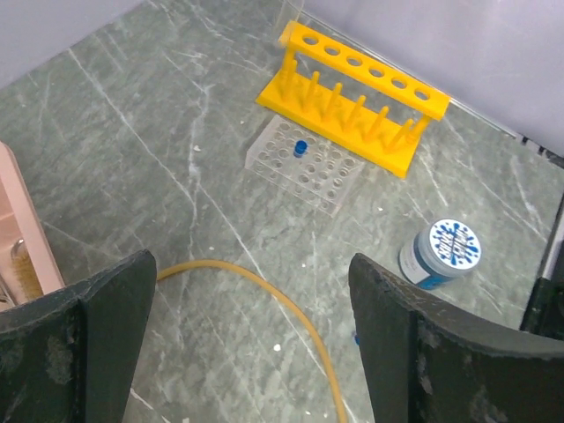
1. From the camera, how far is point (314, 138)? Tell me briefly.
The estimated depth of point (314, 138) from the camera is 49.8 centimetres.
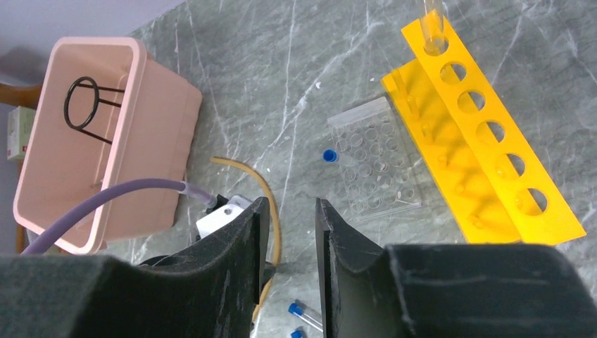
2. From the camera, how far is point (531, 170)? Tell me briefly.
The estimated depth of point (531, 170) from the camera is 24.1 centimetres.
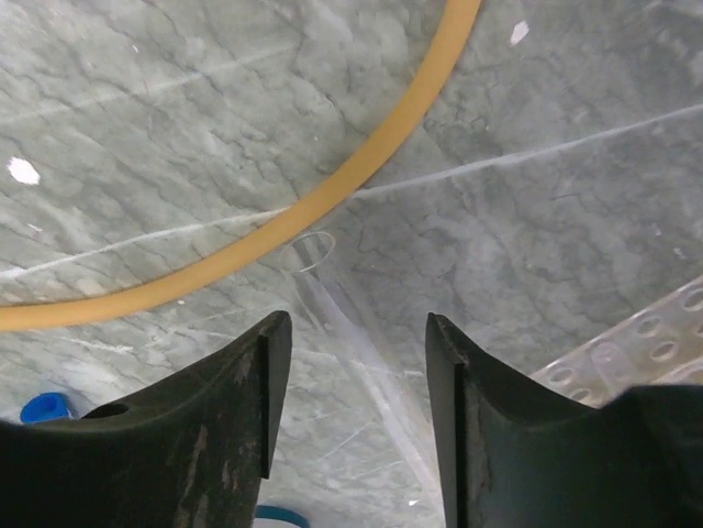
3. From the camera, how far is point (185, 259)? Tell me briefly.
The estimated depth of point (185, 259) from the camera is 14.6 centimetres.
